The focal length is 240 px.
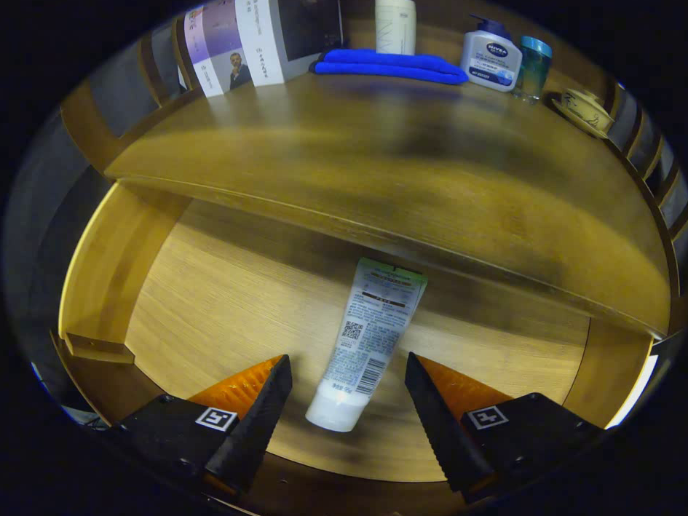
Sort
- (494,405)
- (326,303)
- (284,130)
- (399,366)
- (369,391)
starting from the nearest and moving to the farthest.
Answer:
(494,405) → (284,130) → (369,391) → (399,366) → (326,303)

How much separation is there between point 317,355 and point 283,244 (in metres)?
0.116

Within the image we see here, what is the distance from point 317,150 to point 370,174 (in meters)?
0.030

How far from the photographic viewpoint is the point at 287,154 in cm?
9.9

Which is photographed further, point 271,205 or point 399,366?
point 399,366

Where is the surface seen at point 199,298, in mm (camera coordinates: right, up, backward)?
(-139, -43, -195)

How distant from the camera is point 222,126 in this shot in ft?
0.404

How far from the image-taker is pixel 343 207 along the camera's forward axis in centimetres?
8.3

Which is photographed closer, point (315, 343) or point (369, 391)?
point (369, 391)

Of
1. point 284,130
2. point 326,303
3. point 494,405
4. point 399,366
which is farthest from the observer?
point 326,303

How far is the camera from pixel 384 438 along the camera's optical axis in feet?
0.443

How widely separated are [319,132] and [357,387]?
0.558 ft

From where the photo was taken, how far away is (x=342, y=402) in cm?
12.4

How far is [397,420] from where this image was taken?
14.1 cm

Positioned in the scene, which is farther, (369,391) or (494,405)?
(369,391)

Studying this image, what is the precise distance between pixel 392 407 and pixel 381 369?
5.1 centimetres

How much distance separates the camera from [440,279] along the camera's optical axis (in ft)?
0.613

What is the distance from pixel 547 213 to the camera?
7.6 cm

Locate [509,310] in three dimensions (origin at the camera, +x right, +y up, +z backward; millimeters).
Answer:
(143, -51, -167)

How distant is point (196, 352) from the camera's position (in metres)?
0.172

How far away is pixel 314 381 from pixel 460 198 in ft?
0.564

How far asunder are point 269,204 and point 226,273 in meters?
0.149

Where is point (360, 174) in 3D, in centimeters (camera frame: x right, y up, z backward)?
(0.6, 3.8, -9.0)
